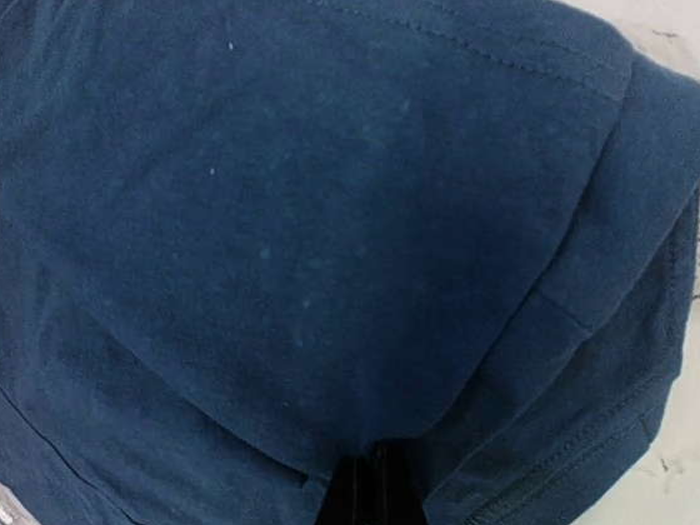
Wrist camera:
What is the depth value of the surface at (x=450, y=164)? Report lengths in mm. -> Looks like 96 mm.
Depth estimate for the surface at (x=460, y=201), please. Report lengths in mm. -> Looks like 97 mm.
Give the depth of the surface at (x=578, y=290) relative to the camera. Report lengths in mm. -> Looks like 93 mm.
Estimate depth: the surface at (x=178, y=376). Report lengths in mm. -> It's 121 mm away.
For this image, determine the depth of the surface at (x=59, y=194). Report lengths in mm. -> About 124 mm.
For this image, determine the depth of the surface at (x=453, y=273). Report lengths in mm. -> I'd say 100 mm.
